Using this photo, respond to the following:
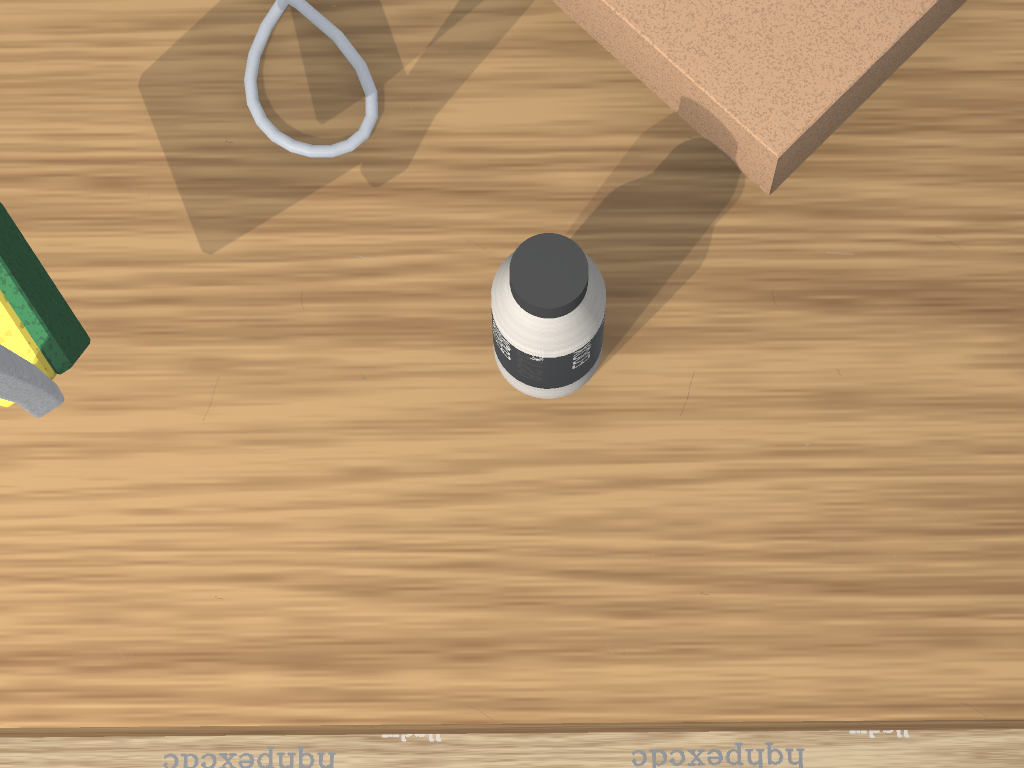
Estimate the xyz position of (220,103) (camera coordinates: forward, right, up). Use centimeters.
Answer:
(115.9, -12.3, 11.9)

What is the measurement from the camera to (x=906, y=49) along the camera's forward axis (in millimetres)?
1144

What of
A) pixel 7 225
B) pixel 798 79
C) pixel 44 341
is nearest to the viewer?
pixel 44 341

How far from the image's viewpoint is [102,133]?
1156 mm

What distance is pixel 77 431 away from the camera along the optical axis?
112.1 centimetres

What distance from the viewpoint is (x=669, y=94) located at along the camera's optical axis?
3.756ft

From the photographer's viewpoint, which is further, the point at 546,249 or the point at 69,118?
the point at 69,118

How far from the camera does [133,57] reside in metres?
1.165

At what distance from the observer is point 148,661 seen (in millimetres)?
1095

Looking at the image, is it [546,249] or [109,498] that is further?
[109,498]

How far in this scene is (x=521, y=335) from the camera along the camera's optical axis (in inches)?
41.48

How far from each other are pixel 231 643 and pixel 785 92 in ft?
1.033

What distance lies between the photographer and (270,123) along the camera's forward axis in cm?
115.2

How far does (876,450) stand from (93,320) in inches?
12.86

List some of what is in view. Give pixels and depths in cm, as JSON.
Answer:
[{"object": "bottle", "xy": [548, 316], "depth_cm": 103.8}]

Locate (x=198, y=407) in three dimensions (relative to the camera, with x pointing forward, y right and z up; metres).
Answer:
(1.123, -0.129, -0.010)

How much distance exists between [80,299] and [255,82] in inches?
4.65

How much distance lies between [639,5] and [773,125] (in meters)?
0.075
